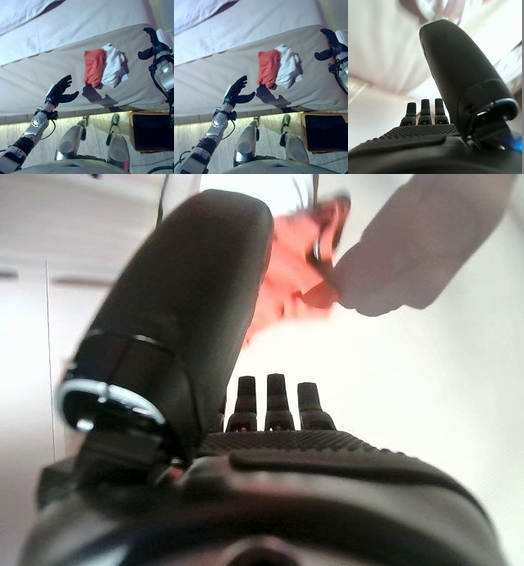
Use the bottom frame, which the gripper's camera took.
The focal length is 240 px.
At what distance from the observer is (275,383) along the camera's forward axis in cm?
16.5

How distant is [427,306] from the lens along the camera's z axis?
0.264m

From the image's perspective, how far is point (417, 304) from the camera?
0.267m
